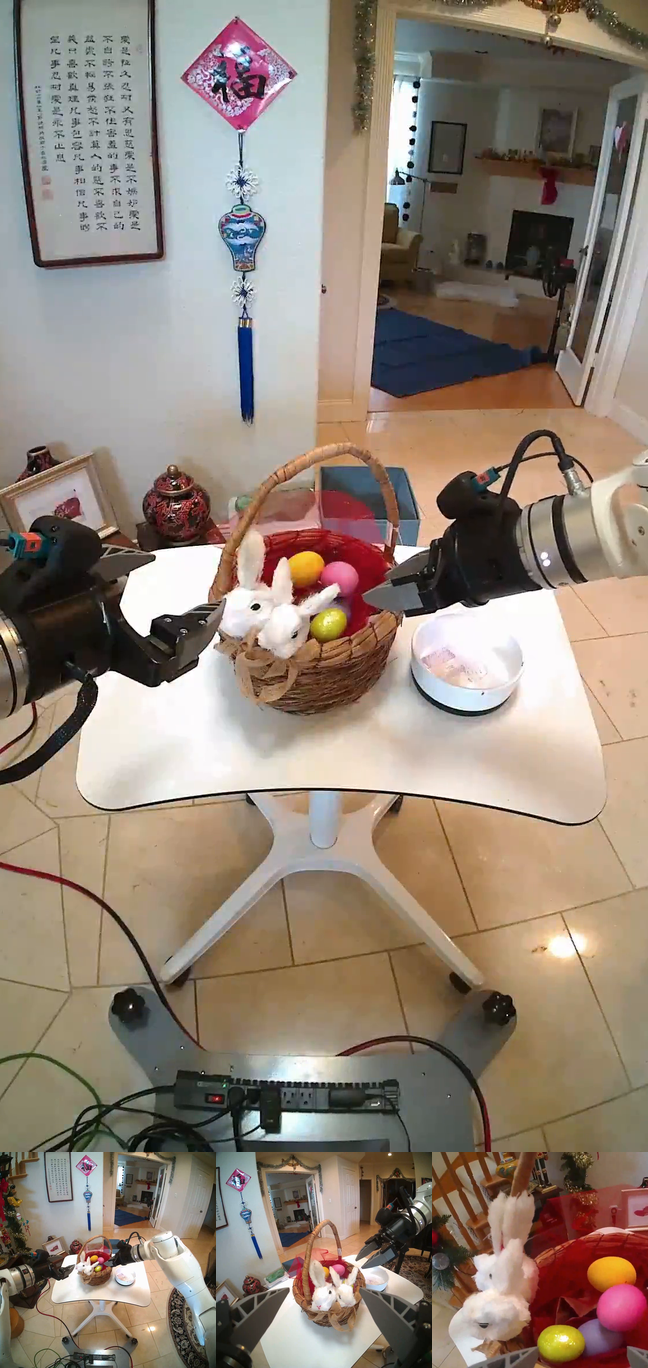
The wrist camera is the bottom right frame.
[INFO] the glittery yellow-green easter egg at (561, 1343) depth estimate: 16.4 cm
[INFO] which nearer the pink egg at (620, 1306) vs pixel (511, 1262): the pink egg at (620, 1306)
[INFO] the purple egg at (600, 1338) distance from viewpoint: 16.9 cm
[INFO] the glittery yellow-green easter egg at (561, 1343) ↔ the pink egg at (620, 1306) distance: 6.1 cm
